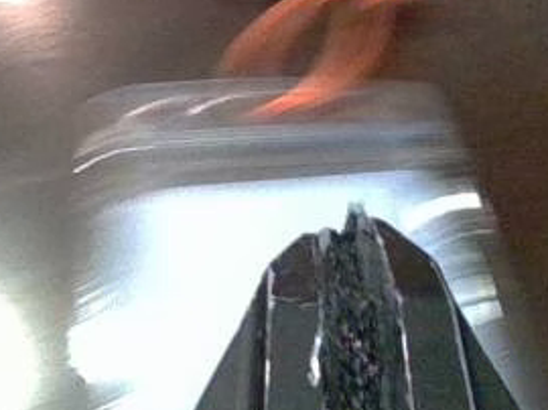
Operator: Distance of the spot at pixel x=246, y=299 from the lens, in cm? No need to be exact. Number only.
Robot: 11
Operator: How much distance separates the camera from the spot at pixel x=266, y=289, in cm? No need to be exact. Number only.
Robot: 9
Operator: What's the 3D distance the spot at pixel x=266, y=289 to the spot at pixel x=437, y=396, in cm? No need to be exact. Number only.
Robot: 2
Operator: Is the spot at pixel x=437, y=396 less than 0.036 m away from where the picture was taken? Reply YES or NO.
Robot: NO
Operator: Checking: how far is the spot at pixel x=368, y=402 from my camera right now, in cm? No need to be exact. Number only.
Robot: 7
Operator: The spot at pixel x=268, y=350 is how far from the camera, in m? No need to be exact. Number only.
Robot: 0.07
